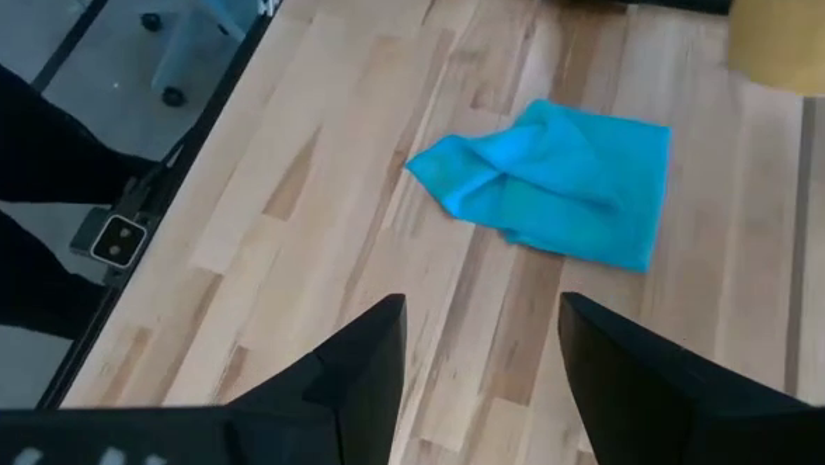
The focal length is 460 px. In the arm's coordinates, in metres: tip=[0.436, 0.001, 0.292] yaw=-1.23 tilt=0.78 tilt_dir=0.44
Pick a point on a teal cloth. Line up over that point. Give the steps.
Teal cloth: pixel (556, 181)
Where the gripper would land: (490, 397)
Gap right in the image: about 0.066 m
Gap up in the image: about 0.186 m
Image right, in the arm's axes = (cos(yaw), sin(yaw)) = (cos(-1.23), sin(-1.23)) = (0.334, -0.942)
Image up, in the arm's axes = (-sin(yaw), cos(yaw)) = (0.942, 0.334)
Move = gap right * image right + gap up * image up = 0.066 * (0.334, -0.942) + 0.186 * (0.942, 0.334) = (0.197, 0.000) m
Goal = tip + move = (0.436, 0.001) + (0.197, 0.000) = (0.633, 0.001) m
Distance to move = sqrt(0.197^2 + 0.000^2) = 0.197 m
Already lined up (within 0.02 m)? 0.197 >= 0.02, so no
